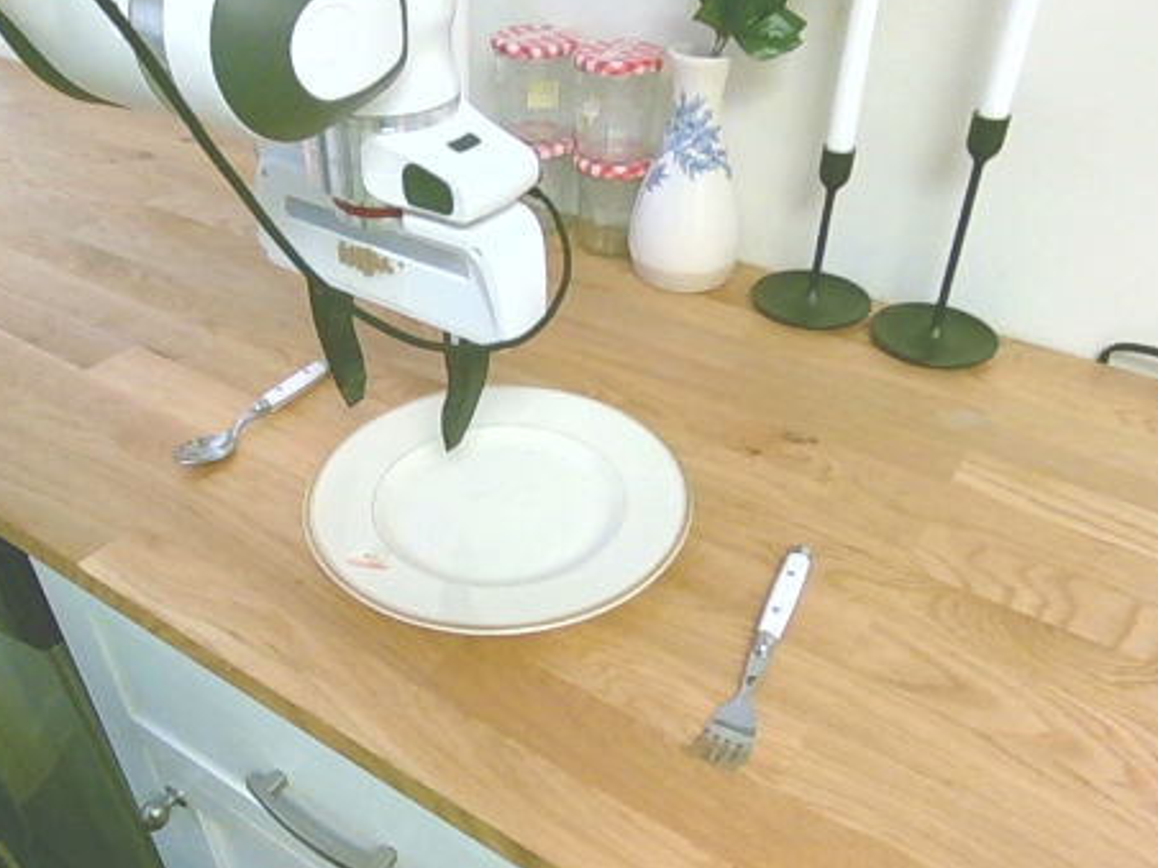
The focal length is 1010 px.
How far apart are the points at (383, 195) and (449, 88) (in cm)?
6.5
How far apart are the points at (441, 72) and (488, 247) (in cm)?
9.1
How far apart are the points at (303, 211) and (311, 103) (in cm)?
18.1
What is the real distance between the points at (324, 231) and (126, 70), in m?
0.171
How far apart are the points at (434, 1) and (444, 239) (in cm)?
11.5
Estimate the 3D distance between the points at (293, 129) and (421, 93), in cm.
9.6
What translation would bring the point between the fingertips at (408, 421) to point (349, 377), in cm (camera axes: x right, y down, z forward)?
-3.9, -2.9, -0.4
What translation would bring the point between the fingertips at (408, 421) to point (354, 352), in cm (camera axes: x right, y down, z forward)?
-3.4, -4.5, -0.9
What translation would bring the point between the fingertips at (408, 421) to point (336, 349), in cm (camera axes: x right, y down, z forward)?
-4.5, -4.6, -1.3
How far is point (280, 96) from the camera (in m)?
0.417
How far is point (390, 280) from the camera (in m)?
0.584
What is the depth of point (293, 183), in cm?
58.9
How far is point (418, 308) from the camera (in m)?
0.582
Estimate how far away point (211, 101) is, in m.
0.422
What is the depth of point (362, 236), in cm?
58.3
